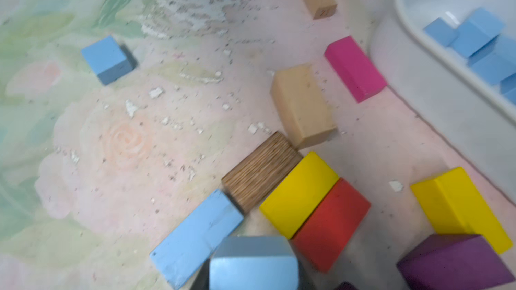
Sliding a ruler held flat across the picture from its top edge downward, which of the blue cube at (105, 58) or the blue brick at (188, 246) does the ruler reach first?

The blue cube

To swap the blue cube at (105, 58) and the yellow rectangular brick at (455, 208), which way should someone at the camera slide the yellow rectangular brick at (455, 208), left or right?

Left

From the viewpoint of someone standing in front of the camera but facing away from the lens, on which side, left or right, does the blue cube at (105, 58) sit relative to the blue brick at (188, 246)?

Left

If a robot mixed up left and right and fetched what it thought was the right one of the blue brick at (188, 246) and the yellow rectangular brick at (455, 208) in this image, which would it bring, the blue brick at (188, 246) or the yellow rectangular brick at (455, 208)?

The blue brick

